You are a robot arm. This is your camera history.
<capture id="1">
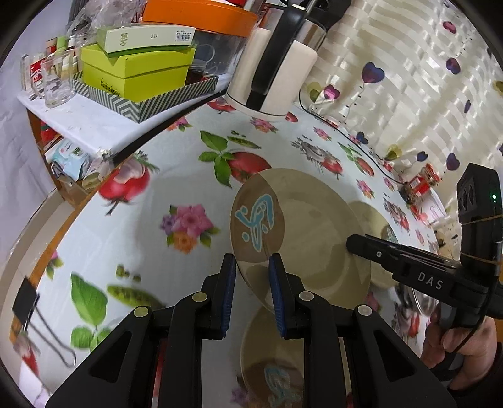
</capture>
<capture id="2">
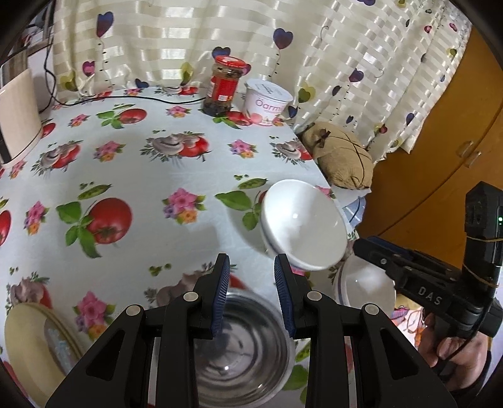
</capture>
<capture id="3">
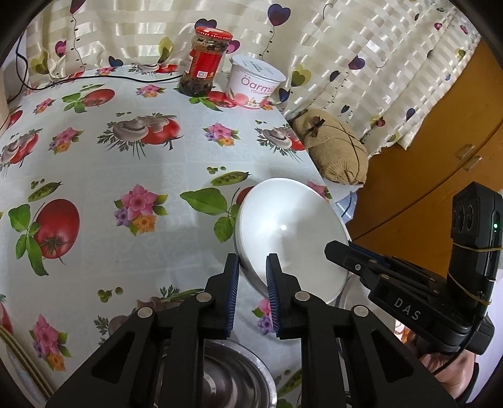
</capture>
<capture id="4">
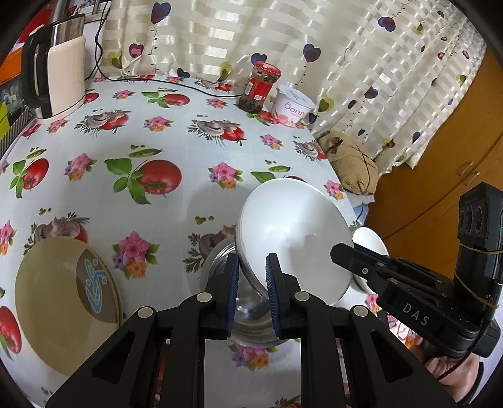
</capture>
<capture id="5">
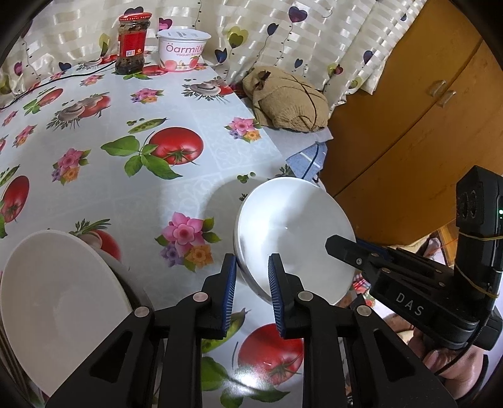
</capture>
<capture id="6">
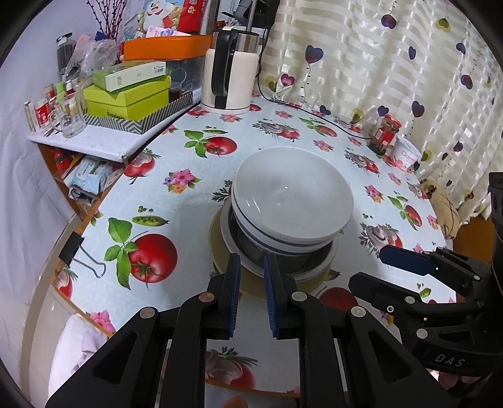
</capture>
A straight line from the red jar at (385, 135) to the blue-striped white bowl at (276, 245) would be 57 centimeters long.
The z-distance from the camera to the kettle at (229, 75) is 38 centimeters.
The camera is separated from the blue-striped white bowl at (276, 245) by 15 centimeters.
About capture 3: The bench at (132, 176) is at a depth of 19 centimeters.
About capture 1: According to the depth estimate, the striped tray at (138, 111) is 22 centimeters from the camera.
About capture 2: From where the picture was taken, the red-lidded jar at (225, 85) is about 33 centimeters away.
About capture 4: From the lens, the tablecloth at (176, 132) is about 32 centimeters away.
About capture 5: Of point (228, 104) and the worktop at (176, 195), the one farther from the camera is point (228, 104).
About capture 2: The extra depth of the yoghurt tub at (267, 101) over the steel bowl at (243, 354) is 20 centimeters.
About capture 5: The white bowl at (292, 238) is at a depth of 19 centimeters.
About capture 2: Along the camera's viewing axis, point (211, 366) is 15 centimeters out.
